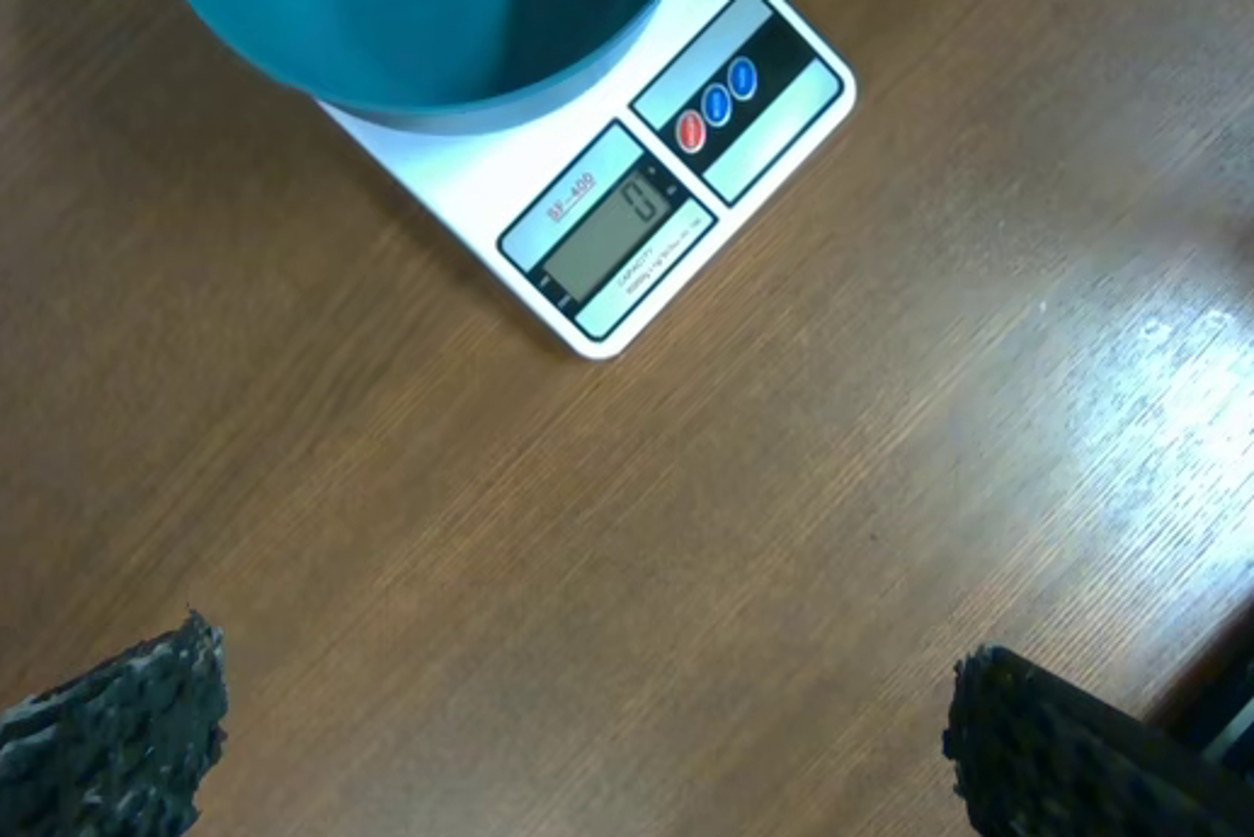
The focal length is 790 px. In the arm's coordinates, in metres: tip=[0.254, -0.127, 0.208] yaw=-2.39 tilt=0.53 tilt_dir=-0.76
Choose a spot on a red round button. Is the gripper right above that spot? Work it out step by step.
Red round button: at (692, 124)
Spot straight below the gripper: (614, 531)
Gap right in the image: about 0.029 m
Gap up in the image: about 0.155 m
Image right, in the arm's axes = (cos(yaw), sin(yaw)) = (cos(-2.39), sin(-2.39)) = (-0.731, -0.683)
Image up, in the arm's axes = (-sin(yaw), cos(yaw)) = (0.683, -0.731)
Move = gap right * image right + gap up * image up = 0.029 * (-0.731, -0.683) + 0.155 * (0.683, -0.731) = (0.085, -0.133) m
Target = tip + move = (0.254, -0.127) + (0.085, -0.133) = (0.339, -0.260) m
Distance to move = sqrt(0.085^2 + (-0.133)^2) = 0.158 m
Lined up (within 0.02 m)? 0.158 >= 0.02, so no
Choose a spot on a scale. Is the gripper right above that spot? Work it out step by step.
Scale: at (595, 197)
Spot straight below the gripper: (614, 531)
Gap right in the image: about -0.008 m
Gap up in the image: about 0.126 m
Image right, in the arm's axes = (cos(yaw), sin(yaw)) = (cos(-2.39), sin(-2.39)) = (-0.731, -0.683)
Image up, in the arm's axes = (-sin(yaw), cos(yaw)) = (0.683, -0.731)
Move = gap right * image right + gap up * image up = -0.008 * (-0.731, -0.683) + 0.126 * (0.683, -0.731) = (0.092, -0.087) m
Target = tip + move = (0.254, -0.127) + (0.092, -0.087) = (0.346, -0.214) m
Distance to move = sqrt(0.092^2 + (-0.087)^2) = 0.127 m
Lined up (within 0.02 m)? 0.127 >= 0.02, so no
